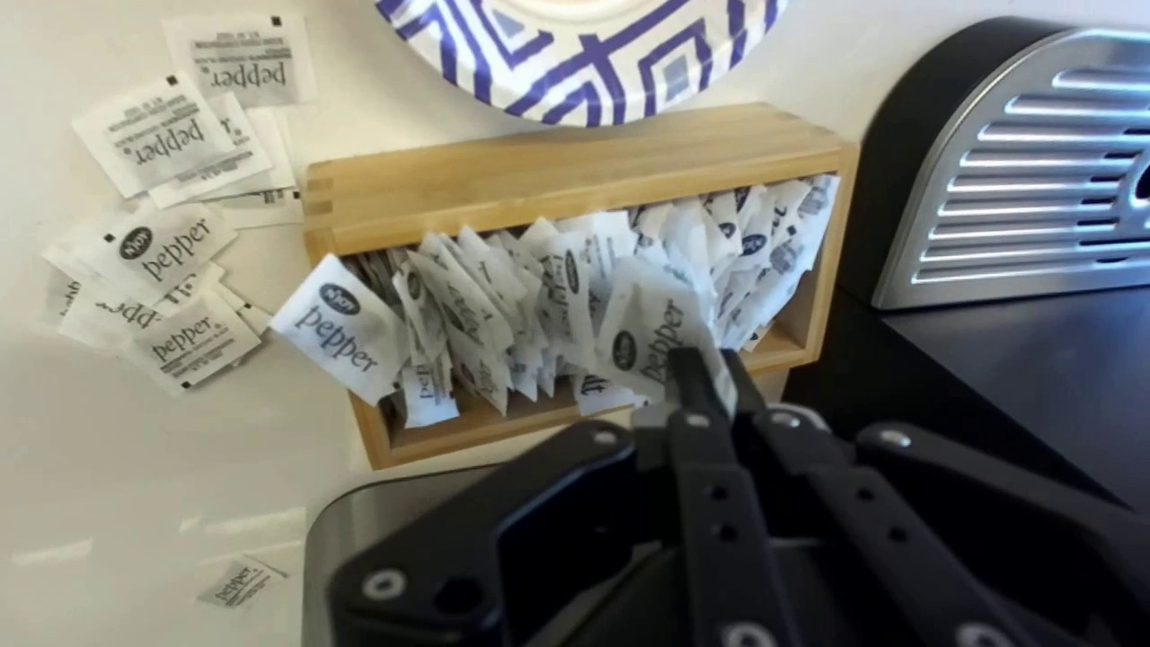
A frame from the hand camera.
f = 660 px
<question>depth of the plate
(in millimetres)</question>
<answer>It's 213 millimeters away.</answer>
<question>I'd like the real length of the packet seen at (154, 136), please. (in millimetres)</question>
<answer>It comes to about 38 millimeters.</answer>
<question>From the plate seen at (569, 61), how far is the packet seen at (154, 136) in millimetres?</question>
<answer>roughly 131 millimeters</answer>
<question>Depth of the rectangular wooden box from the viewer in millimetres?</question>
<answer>About 205 millimeters from the camera.</answer>
